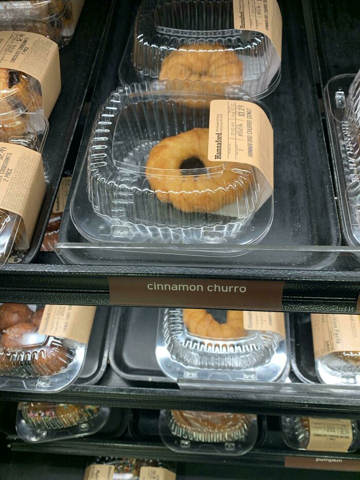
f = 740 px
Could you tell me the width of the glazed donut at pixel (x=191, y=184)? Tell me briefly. 7.6 cm or so.
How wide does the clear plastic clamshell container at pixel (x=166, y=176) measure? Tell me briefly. Around 15.8 cm, I'd say.
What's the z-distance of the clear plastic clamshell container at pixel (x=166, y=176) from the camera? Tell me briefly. Roughly 58.2 cm.
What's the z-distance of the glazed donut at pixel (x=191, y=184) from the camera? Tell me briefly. 57.7 cm or so.
